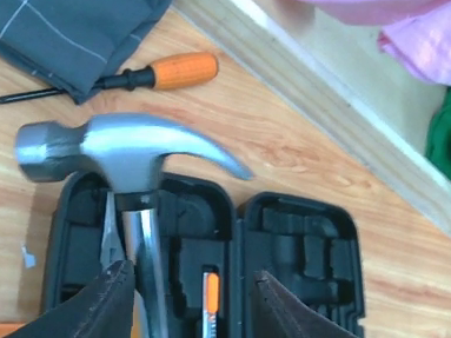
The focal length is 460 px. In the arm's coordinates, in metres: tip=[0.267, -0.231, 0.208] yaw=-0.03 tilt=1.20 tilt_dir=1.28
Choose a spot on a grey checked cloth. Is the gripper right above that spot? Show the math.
Grey checked cloth: at (65, 5)
Going straight down, the gripper lands at: (32, 305)
Gap right in the image ≈ -0.011 m (measured in the arm's xy plane; from this camera angle, the point appears right of the landing spot)
Gap up in the image ≈ 0.206 m
Image right, in the arm's axes = (cos(yaw), sin(yaw)) = (cos(-0.03), sin(-0.03)) = (1.000, -0.030)
Image up, in the arm's axes = (-sin(yaw), cos(yaw)) = (0.030, 1.000)
Move = gap right · image right + gap up · image up = -0.011 · (1.000, -0.030) + 0.206 · (0.030, 1.000) = (-0.005, 0.206) m
New position = tip + move = (0.267, -0.231) + (-0.005, 0.206) = (0.262, -0.025) m
Distance to move = √((-0.005)² + 0.206²) = 0.206 m
Lined up (within 0.02 m)? 0.206 ≥ 0.02, so no
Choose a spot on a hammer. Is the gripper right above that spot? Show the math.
Hammer: at (125, 147)
Going straight down, the gripper lands at: (32, 305)
Gap right in the image ≈ 0.004 m
Gap up in the image ≈ 0.071 m
Image right, in the arm's axes = (cos(yaw), sin(yaw)) = (cos(-0.03), sin(-0.03)) = (1.000, -0.030)
Image up, in the arm's axes = (-sin(yaw), cos(yaw)) = (0.030, 1.000)
Move = gap right · image right + gap up · image up = 0.004 · (1.000, -0.030) + 0.071 · (0.030, 1.000) = (0.006, 0.071) m
New position = tip + move = (0.267, -0.231) + (0.006, 0.071) = (0.273, -0.160) m
Distance to move = √(0.006² + 0.071²) = 0.071 m
Lined up (within 0.02 m)? 0.071 ≥ 0.02, so no
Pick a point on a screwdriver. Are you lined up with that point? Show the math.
Screwdriver: at (188, 70)
Going straight down, the gripper lands at: (32, 305)
Gap right in the image ≈ 0.095 m
Gap up in the image ≈ 0.195 m
Image right, in the arm's axes = (cos(yaw), sin(yaw)) = (cos(-0.03), sin(-0.03)) = (1.000, -0.030)
Image up, in the arm's axes = (-sin(yaw), cos(yaw)) = (0.030, 1.000)
Move = gap right · image right + gap up · image up = 0.095 · (1.000, -0.030) + 0.195 · (0.030, 1.000) = (0.101, 0.192) m
New position = tip + move = (0.267, -0.231) + (0.101, 0.192) = (0.368, -0.039) m
Distance to move = √(0.101² + 0.192²) = 0.217 m
Lined up (within 0.02 m)? 0.217 ≥ 0.02, so no
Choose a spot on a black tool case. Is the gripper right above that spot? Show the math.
Black tool case: at (300, 240)
Going straight down, the gripper lands at: (32, 305)
Gap right in the image ≈ 0.230 m
Gap up in the image ≈ 0.073 m
Image right, in the arm's axes = (cos(yaw), sin(yaw)) = (cos(-0.03), sin(-0.03)) = (1.000, -0.030)
Image up, in the arm's axes = (-sin(yaw), cos(yaw)) = (0.030, 1.000)
Move = gap right · image right + gap up · image up = 0.230 · (1.000, -0.030) + 0.073 · (0.030, 1.000) = (0.232, 0.066) m
New position = tip + move = (0.267, -0.231) + (0.232, 0.066) = (0.499, -0.165) m
Distance to move = √(0.232² + 0.066²) = 0.241 m
Lined up (within 0.02 m)? 0.241 ≥ 0.02, so no
